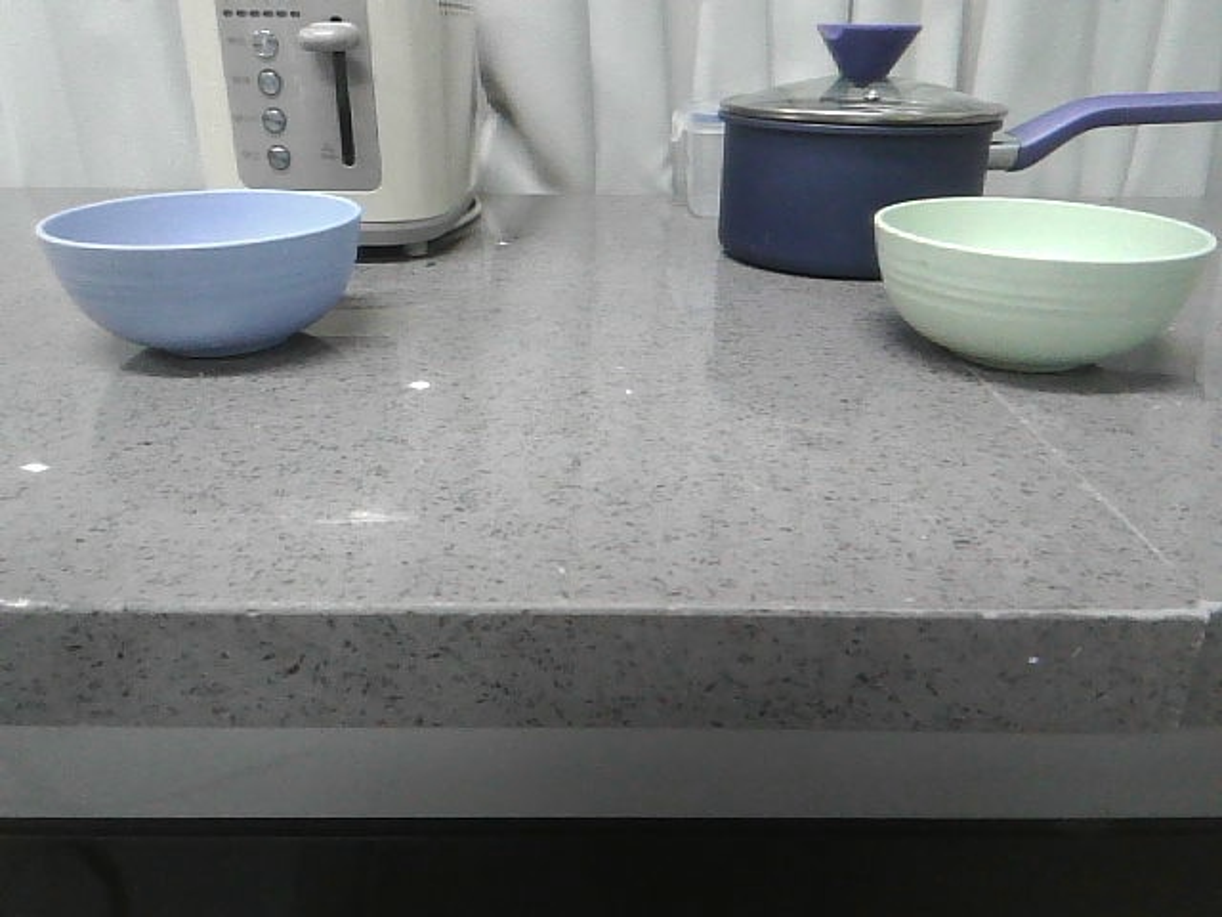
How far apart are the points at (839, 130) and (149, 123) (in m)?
0.604
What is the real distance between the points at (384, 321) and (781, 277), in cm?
24.6
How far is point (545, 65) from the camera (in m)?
0.824
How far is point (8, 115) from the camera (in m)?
0.821
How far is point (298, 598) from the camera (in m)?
0.245
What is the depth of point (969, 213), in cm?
47.2
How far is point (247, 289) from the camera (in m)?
0.382
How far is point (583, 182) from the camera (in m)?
0.867
